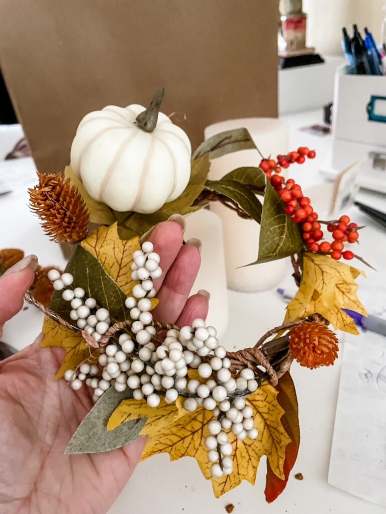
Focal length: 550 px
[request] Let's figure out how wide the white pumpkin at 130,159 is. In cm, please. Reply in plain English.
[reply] For the white pumpkin at 130,159, the width is 7.5 centimeters.
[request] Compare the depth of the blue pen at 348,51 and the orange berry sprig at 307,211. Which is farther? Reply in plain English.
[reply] Checking the blue pen at 348,51 against the orange berry sprig at 307,211, the farther from the camera turns out to be the blue pen.
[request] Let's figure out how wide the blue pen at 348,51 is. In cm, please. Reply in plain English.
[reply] The breadth of the blue pen at 348,51 is about 1.0 centimeters.
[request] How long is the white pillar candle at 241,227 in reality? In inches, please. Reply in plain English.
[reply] The overall length of the white pillar candle at 241,227 works out to 6.2 inches.
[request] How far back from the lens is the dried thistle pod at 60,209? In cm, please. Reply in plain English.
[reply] Seen from the camera, the dried thistle pod at 60,209 lies at a depth of 31.6 centimeters.
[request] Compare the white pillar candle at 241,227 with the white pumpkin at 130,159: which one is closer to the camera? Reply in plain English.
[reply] Of the white pillar candle at 241,227 and the white pumpkin at 130,159, the camera is closer to the white pumpkin.
